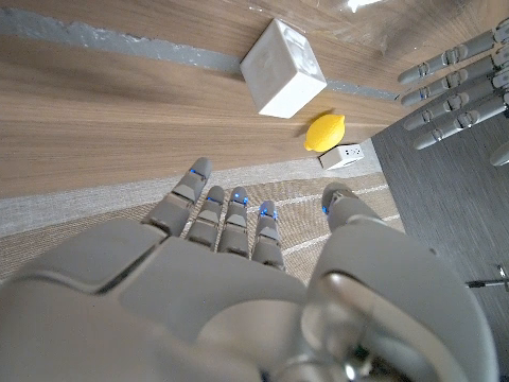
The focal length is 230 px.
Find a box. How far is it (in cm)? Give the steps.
Pixel: (282, 69)
Edges: (247, 83), (314, 54)
Span in pixels = sqrt((314 - 247)**2 + (83 - 54)**2) = 73 px
Actual span ~ 6.9 cm
Distance from the camera = focal length * actual span / span in pixels = 230 * 6.9 / 73 = 21.7 cm
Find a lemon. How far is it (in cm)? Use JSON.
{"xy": [326, 132], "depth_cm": 43.2}
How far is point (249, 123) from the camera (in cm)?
36.7
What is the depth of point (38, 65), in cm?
15.9
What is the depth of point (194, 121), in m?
0.303
